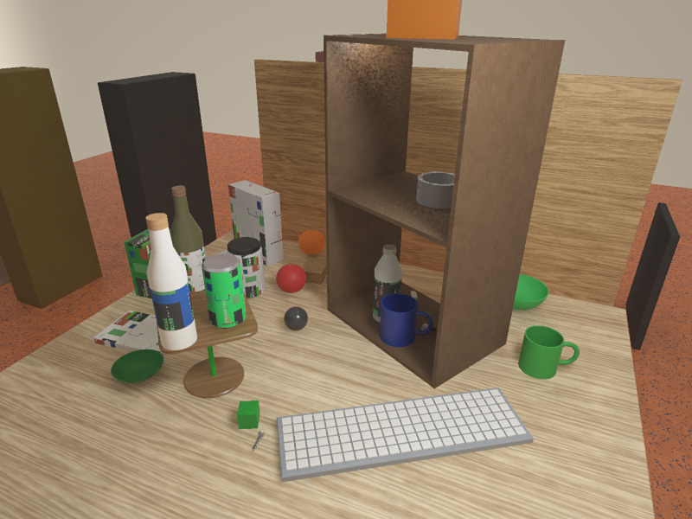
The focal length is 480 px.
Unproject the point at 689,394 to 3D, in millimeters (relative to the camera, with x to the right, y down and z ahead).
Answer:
(1532, 599, 2143)

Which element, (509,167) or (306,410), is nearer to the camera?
(509,167)

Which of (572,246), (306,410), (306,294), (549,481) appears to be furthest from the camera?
(572,246)

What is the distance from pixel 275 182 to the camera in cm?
177.2

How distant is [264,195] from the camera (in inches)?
52.54

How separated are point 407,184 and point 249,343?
508 millimetres

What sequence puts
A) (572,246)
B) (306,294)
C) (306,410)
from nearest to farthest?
(306,410), (306,294), (572,246)

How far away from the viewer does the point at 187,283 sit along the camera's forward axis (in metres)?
0.789

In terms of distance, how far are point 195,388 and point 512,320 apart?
745 millimetres

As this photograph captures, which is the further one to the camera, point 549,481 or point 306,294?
point 306,294

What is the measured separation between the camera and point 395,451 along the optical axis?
79.8cm

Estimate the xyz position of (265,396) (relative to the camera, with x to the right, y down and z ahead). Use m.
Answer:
(-0.157, 0.267, 0.935)

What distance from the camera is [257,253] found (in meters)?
1.213

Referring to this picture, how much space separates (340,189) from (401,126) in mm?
218

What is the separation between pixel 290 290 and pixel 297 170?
0.609 m

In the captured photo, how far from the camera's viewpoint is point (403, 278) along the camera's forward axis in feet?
4.448

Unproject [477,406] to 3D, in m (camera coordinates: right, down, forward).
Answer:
(0.244, 0.274, 0.895)

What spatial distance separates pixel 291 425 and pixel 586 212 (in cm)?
103.9

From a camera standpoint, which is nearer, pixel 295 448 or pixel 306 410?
pixel 295 448

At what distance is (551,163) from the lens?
1.362 metres

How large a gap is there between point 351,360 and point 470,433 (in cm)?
29.8

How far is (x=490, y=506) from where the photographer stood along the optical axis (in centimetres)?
73.0

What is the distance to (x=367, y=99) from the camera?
1.031m
